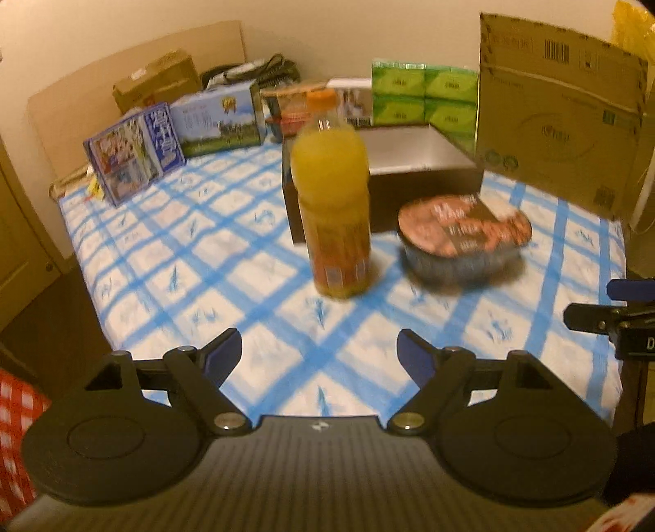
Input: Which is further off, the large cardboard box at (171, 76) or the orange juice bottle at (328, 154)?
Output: The large cardboard box is further away.
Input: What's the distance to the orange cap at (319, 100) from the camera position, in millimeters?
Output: Around 274 millimeters.
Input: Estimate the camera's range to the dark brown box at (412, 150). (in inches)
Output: 26.5 inches.
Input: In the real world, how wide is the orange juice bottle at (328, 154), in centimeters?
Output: Something like 8.0 centimeters.
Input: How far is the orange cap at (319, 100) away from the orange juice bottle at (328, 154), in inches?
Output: Approximately 2.2 inches.
